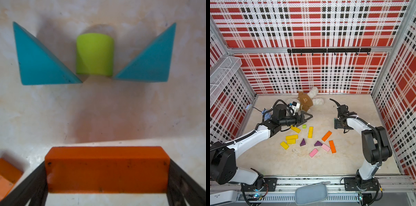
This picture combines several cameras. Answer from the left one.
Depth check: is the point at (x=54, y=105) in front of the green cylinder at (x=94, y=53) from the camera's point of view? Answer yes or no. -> No
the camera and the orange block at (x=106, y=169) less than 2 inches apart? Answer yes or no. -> No
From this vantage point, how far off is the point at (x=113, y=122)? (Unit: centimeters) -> 12.2 centimeters
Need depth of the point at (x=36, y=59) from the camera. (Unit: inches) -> 3.3 inches
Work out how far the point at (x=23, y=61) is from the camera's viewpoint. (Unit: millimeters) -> 84 millimeters
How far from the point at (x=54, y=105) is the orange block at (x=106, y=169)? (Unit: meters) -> 0.075 meters
